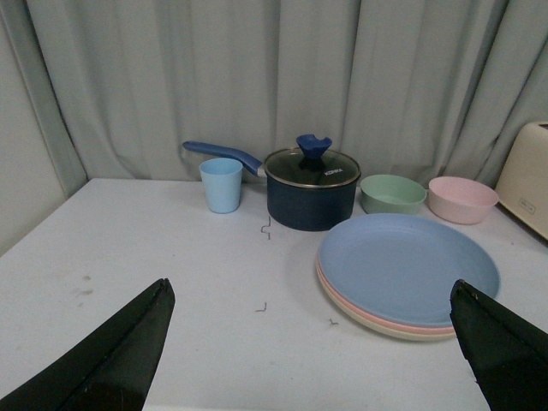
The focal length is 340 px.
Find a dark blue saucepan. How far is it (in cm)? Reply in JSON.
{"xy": [311, 179], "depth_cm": 54.7}
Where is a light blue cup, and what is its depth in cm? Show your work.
Pixel: (221, 173)
Edge pixels: (220, 157), (220, 212)
Apparent size = 212 - 157 = 55 px
True size ≈ 10.2 cm
Distance = focal length * true size / apparent size = 340 * 10.2 / 55 = 63.1 cm
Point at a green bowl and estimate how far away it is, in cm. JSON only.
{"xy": [387, 193], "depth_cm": 67.9}
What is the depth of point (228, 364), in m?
0.364
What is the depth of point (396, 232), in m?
0.542
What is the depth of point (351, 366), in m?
0.362
